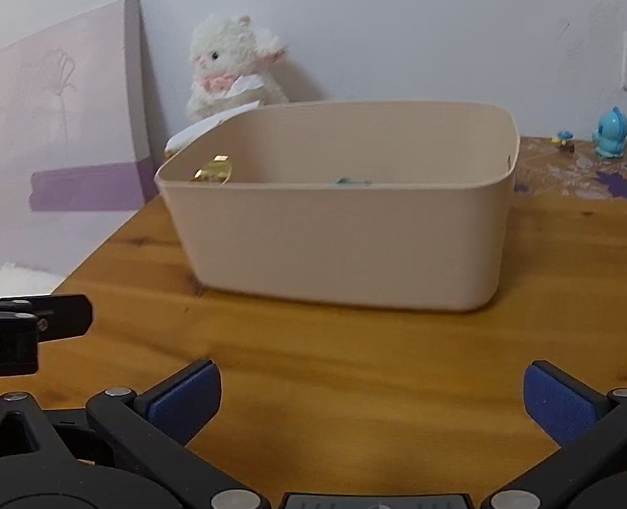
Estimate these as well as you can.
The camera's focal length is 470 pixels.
Behind point (409, 397), at a greater camera distance, sits the blue figurine at (611, 135), by 24.0 centimeters.
Looking through the camera, the beige bin at (344, 242) is about 34.4 centimeters away.
From where the picture was taken, point (72, 210) is about 92.2 centimeters away.
The distance between the camera and point (235, 257) comes out to 39.6 centimeters.
Comparing point (623, 76) and point (397, 365), the smaller distance from the camera belongs to point (397, 365).
From the viewpoint, point (420, 0) is farther than point (398, 419) by approximately 31.0 centimeters.
The distance of the blue figurine at (611, 135) from the beige bin at (344, 242) is about 46.6 centimeters.
